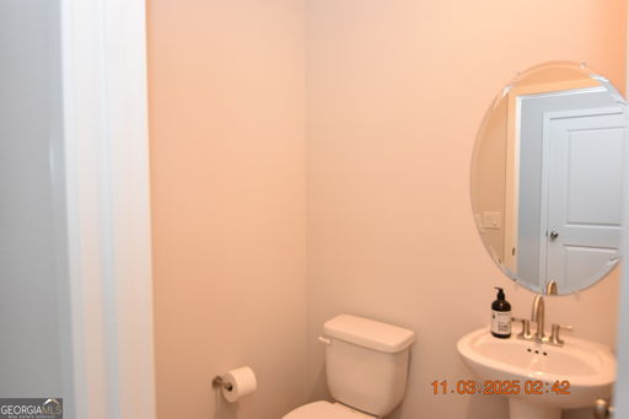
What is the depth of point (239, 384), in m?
1.950
